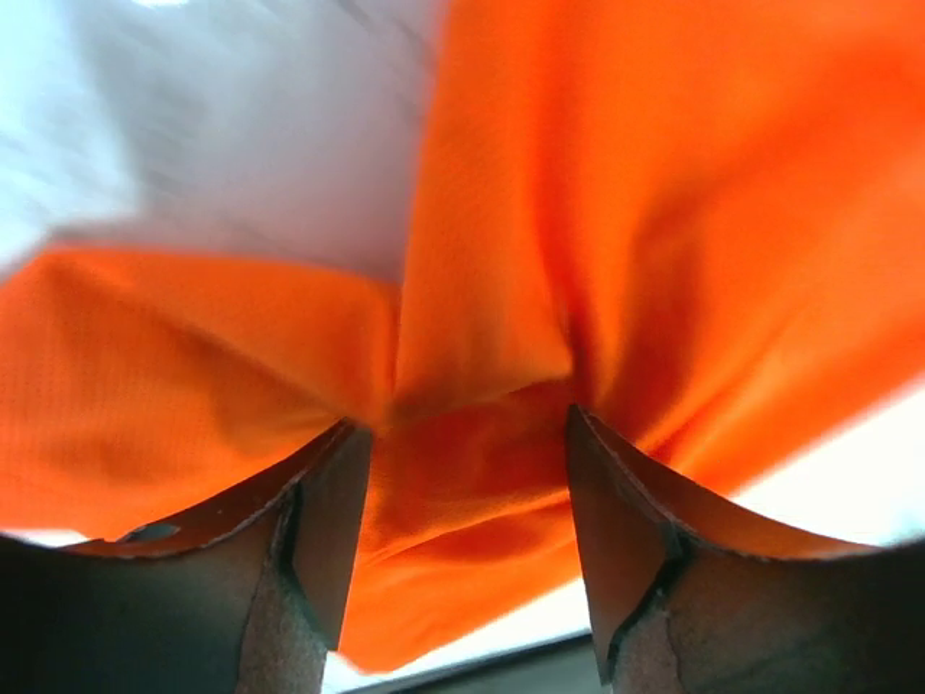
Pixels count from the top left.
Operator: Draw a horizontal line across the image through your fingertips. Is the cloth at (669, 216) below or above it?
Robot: In the image, the cloth at (669, 216) is above the fingertips.
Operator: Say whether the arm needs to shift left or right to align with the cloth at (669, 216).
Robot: For the cloth at (669, 216), it's right.
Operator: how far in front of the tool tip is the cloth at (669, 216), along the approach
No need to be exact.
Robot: That'd be 2 centimetres.
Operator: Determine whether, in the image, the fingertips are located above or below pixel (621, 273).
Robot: The fingertips appear below pixel (621, 273) in the image.
